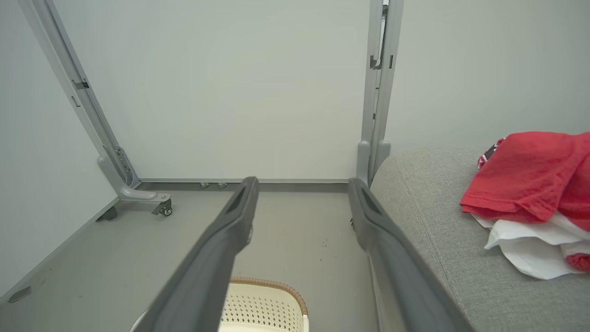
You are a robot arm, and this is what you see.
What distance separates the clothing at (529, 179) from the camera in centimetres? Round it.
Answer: 24
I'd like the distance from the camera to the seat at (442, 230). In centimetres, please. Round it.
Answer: 30
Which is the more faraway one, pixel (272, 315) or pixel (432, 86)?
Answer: pixel (432, 86)
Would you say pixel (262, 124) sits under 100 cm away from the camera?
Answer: Yes.
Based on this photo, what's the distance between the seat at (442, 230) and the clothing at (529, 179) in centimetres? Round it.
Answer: 11
